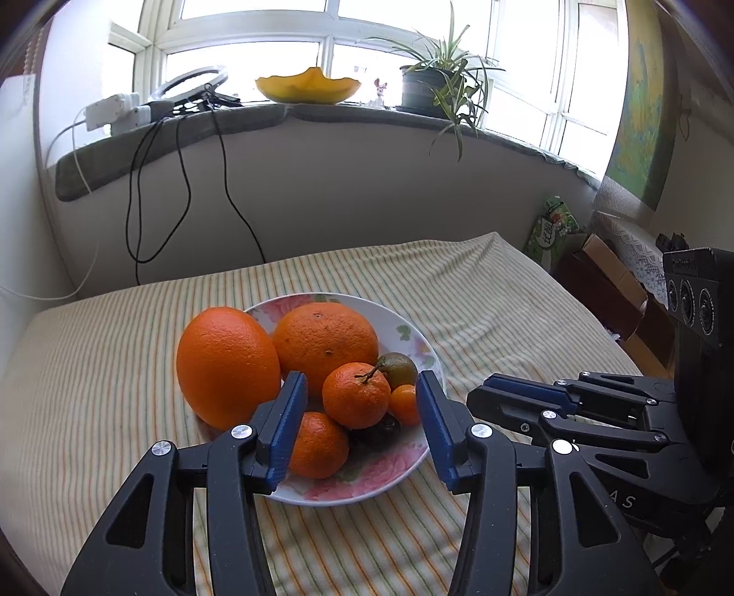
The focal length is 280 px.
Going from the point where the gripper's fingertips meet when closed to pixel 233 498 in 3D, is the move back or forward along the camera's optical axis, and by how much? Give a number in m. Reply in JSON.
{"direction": "back", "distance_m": 0.081}

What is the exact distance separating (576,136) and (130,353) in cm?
240.4

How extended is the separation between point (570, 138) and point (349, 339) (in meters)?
2.233

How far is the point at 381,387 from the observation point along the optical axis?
146 millimetres

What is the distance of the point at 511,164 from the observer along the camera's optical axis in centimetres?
55.6

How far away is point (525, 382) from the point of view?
0.451 feet

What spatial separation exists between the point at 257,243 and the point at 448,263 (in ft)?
1.050

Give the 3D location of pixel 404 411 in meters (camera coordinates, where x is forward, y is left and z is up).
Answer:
(0.162, -0.026, -0.065)

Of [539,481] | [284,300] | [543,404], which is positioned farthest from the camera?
[284,300]

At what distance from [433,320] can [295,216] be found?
30.5 cm

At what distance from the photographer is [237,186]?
1.250 ft

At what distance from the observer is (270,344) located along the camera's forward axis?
16.3 centimetres

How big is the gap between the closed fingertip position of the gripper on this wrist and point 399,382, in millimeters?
55

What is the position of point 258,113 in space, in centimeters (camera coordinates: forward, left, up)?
(32.7, 15.4, 28.5)

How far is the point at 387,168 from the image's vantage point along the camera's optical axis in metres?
0.466

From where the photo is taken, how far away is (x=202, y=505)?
0.125 metres

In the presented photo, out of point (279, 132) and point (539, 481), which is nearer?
point (539, 481)

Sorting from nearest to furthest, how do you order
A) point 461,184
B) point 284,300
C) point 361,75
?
point 284,300, point 461,184, point 361,75

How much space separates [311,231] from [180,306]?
0.285m

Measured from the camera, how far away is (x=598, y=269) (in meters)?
0.576

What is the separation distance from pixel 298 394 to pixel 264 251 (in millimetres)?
426

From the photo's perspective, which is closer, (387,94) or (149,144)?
(149,144)

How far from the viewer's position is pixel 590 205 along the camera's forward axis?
0.783 meters

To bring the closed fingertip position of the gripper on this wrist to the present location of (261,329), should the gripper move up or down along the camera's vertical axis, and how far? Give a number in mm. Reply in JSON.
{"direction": "up", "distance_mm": 20}

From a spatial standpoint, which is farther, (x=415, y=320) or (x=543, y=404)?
(x=415, y=320)

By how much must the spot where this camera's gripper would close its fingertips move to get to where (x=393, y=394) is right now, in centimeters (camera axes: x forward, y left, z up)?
(3.5, -2.0, -2.0)

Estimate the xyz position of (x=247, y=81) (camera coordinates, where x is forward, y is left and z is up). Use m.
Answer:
(0.791, 0.455, 0.893)
